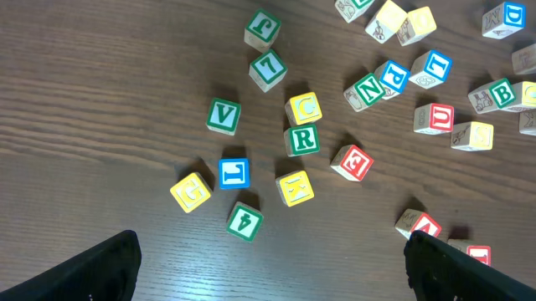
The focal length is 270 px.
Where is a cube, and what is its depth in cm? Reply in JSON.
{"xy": [190, 191], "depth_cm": 27.1}
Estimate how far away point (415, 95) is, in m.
0.342
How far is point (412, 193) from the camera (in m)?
0.333
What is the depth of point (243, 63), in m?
0.317
